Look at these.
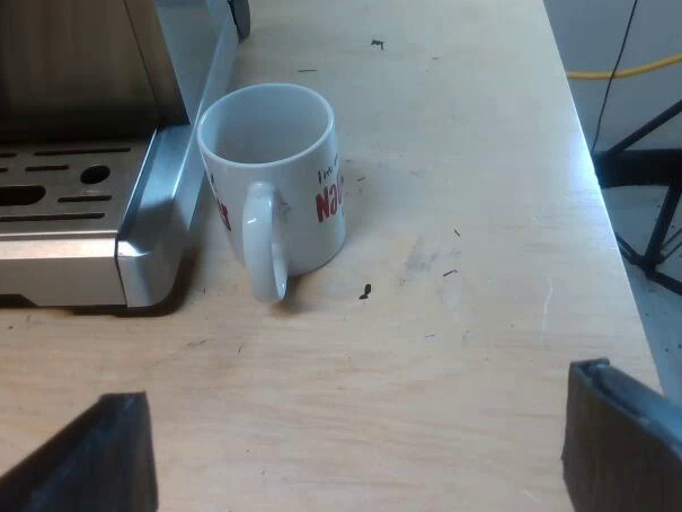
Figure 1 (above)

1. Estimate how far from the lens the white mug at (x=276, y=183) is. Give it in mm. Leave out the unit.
392
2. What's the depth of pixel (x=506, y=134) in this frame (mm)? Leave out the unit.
542
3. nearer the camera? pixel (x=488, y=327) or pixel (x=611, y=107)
pixel (x=488, y=327)
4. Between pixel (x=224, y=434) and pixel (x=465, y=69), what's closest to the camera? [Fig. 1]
pixel (x=224, y=434)
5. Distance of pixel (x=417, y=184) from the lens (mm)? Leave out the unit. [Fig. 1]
509
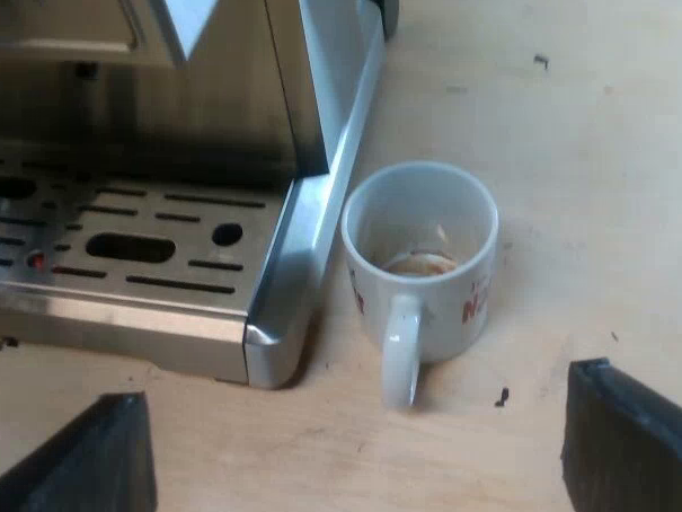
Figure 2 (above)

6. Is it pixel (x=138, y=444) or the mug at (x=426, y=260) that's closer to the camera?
pixel (x=138, y=444)
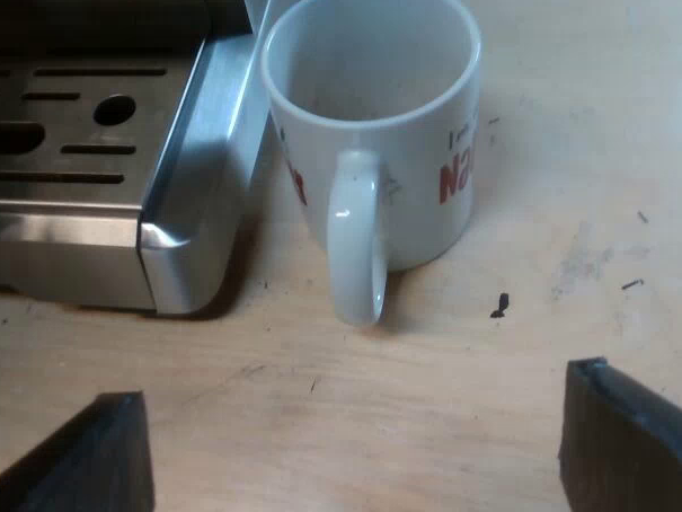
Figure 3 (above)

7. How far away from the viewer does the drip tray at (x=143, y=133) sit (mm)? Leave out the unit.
299
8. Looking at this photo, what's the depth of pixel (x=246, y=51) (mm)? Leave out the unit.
331
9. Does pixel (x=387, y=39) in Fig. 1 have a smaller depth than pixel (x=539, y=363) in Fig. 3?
No
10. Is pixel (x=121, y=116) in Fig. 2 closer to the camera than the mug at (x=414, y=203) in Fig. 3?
No
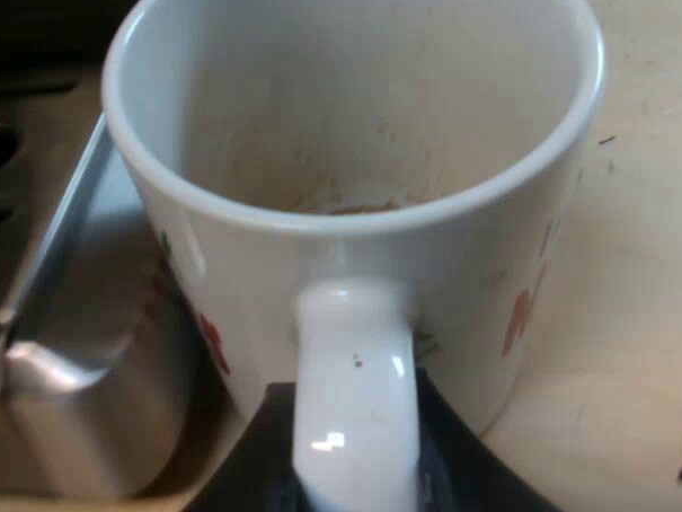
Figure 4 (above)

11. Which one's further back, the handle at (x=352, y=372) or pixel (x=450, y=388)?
pixel (x=450, y=388)
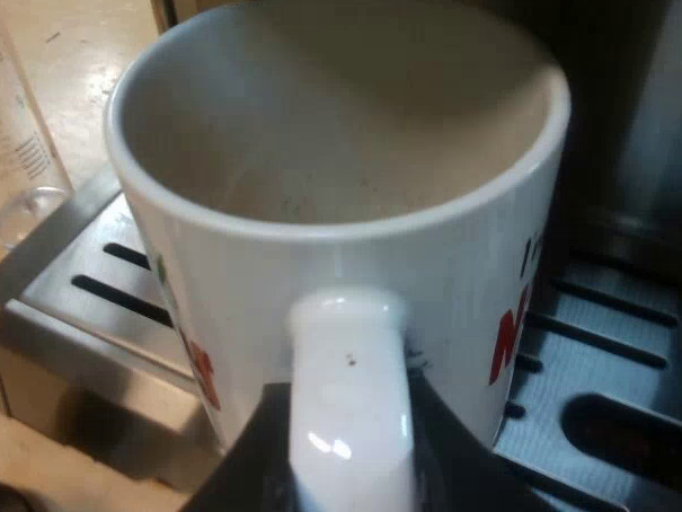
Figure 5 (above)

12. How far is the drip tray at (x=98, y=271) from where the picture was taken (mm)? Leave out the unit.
228
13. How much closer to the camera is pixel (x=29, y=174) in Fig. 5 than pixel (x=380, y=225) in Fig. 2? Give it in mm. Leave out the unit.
115
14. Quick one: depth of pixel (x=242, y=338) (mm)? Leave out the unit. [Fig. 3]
304
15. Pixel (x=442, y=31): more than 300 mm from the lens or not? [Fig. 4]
No
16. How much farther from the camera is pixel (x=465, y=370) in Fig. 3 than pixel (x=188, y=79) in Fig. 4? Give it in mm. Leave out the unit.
144
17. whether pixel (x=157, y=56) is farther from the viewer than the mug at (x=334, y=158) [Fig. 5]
No
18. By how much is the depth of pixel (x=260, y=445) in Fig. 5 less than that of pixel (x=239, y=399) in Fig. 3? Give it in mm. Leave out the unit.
203
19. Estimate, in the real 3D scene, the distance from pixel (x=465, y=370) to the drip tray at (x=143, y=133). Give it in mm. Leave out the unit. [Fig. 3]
169
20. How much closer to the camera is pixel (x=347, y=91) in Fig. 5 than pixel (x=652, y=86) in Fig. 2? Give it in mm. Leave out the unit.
376
